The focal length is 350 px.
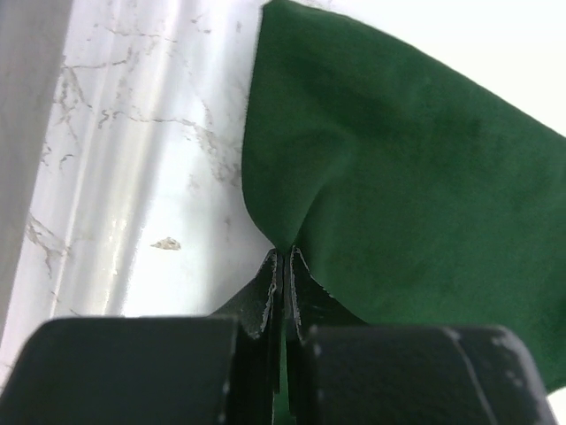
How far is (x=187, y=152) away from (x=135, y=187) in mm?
25

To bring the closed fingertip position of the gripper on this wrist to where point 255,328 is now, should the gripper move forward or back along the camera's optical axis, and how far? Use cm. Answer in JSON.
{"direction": "back", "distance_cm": 7.9}

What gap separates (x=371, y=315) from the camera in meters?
0.164

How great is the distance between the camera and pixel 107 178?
13.8cm

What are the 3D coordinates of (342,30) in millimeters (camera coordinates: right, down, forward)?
(22, -75, 141)

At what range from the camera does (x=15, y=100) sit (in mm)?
128

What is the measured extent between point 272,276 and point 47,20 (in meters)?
0.126

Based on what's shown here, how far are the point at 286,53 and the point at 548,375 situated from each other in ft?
0.695

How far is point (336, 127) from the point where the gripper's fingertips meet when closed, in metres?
0.060

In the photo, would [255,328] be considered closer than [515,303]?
Yes

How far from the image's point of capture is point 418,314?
0.168 metres

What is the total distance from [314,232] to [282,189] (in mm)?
24

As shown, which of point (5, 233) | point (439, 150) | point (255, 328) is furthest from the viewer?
point (439, 150)

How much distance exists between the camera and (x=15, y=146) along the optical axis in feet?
0.426

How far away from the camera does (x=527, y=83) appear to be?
0.171 meters

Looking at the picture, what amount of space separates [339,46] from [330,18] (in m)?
0.012

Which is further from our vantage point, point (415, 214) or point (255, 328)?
point (415, 214)

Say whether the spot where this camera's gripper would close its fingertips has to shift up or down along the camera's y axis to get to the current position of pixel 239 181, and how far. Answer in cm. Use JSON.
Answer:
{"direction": "up", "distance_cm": 3.2}

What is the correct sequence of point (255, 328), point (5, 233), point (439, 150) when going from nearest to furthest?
point (255, 328), point (5, 233), point (439, 150)

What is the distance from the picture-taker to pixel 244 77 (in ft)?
0.474

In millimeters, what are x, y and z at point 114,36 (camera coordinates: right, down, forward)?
(-67, -69, 133)

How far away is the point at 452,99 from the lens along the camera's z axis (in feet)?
0.506

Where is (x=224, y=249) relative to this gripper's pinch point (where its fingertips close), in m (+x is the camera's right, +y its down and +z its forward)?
(-0.026, -0.003, 0.001)

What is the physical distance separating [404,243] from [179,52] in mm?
128

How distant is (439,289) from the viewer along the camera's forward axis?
16.9cm

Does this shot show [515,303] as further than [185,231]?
Yes

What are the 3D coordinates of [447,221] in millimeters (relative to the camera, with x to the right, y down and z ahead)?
(76, 4, 164)
